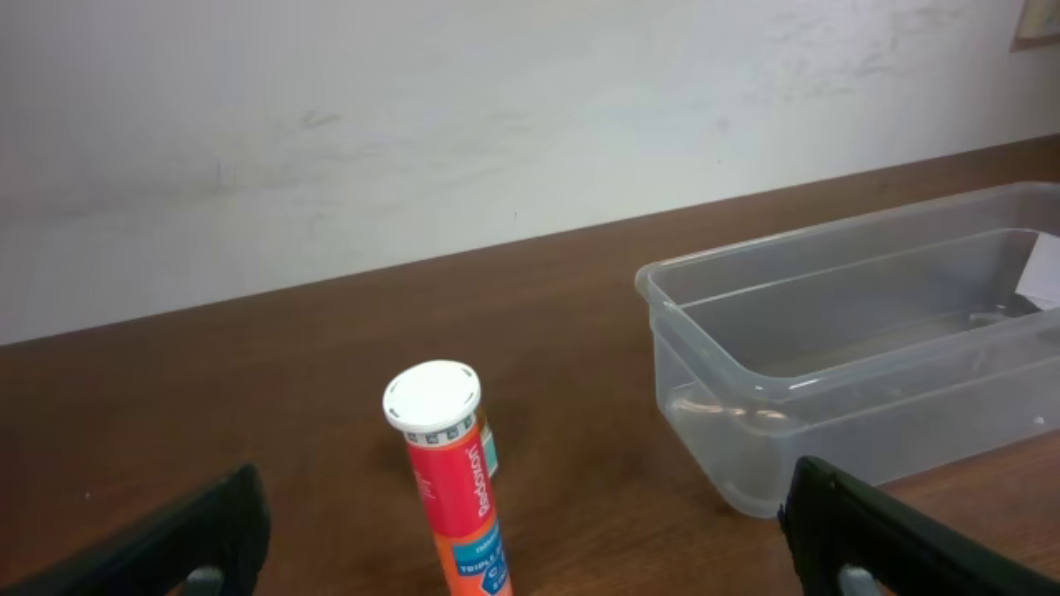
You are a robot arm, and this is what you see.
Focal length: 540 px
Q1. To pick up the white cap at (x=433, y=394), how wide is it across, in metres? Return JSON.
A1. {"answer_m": 0.032}

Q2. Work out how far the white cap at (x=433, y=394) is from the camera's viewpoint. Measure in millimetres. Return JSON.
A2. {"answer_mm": 183}

